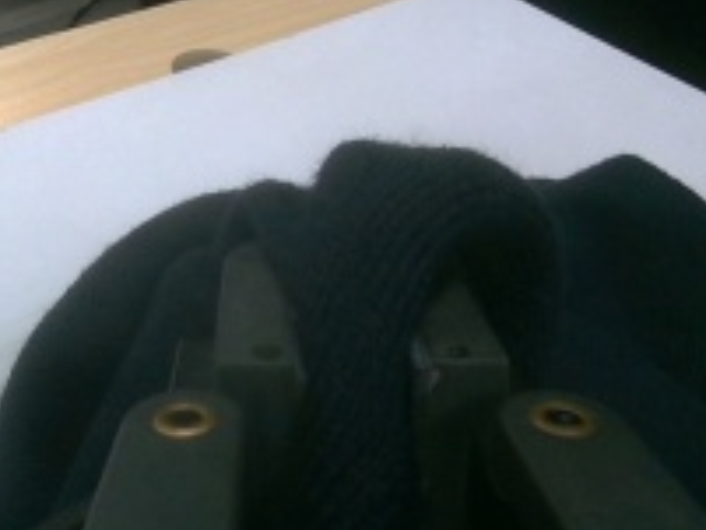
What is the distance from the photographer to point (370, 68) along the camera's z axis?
0.47 m

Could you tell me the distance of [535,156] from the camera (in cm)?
43.3

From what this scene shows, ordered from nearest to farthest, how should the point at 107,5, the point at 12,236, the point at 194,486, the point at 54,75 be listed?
the point at 194,486, the point at 12,236, the point at 54,75, the point at 107,5

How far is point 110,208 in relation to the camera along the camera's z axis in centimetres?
32.7

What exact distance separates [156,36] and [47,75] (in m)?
0.09

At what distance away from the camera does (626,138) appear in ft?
1.54

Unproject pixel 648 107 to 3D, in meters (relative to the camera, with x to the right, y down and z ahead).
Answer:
(0.182, -0.099, 0.500)

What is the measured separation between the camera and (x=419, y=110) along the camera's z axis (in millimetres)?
444

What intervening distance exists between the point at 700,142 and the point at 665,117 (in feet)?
0.09

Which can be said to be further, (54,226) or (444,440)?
(54,226)

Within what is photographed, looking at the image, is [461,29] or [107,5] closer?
[461,29]

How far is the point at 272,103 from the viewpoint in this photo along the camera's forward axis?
1.368 feet

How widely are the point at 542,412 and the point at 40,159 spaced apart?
31.8 centimetres

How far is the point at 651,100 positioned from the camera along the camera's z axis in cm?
50.9

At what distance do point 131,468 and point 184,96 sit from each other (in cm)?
36.5

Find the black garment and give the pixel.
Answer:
[391, 268]

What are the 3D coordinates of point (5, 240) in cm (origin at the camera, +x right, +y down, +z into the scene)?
(-14.4, -1.0, 29.9)

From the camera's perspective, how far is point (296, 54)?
1.524ft
